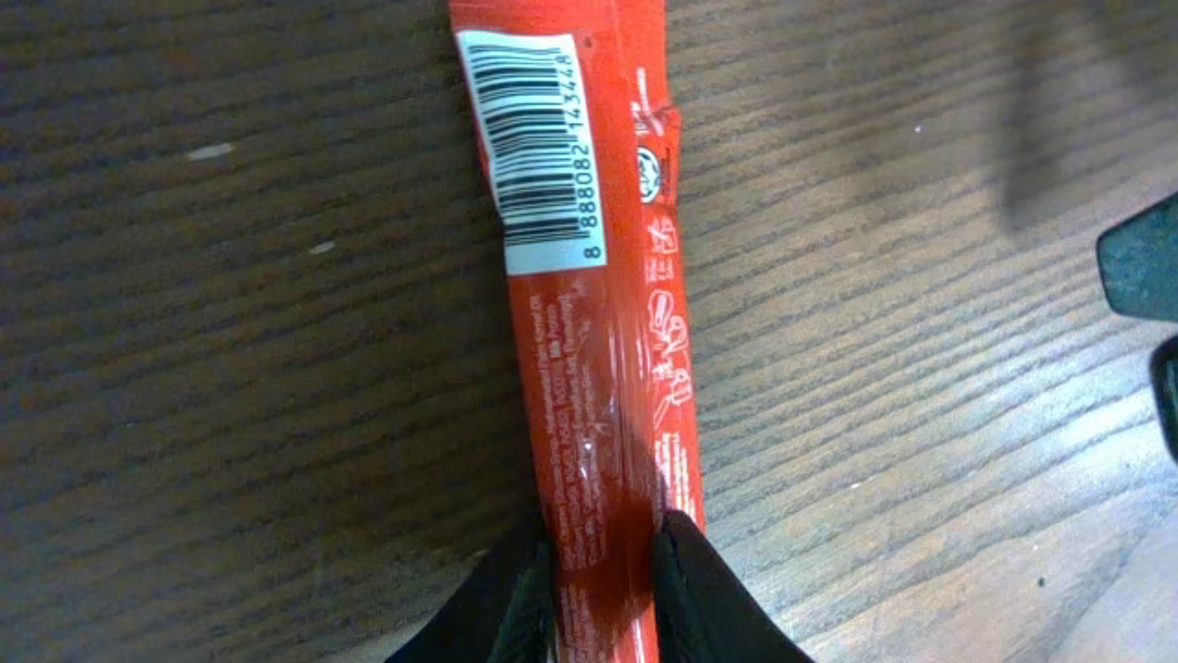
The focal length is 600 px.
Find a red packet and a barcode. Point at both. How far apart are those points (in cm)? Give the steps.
Red packet: at (562, 58), depth ≈ 8.1 cm
Barcode: at (525, 81), depth ≈ 8.1 cm
Difference across the image ≈ 0.6 cm
Depth difference = 8.1 − 8.1 = 0.0 cm
Straight-line distance = √(difference across the image² + depth difference²) = √(0.6² + 0.0²) = 0.6 cm
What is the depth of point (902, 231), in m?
0.12
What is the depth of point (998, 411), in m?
0.13
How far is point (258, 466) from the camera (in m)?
0.08
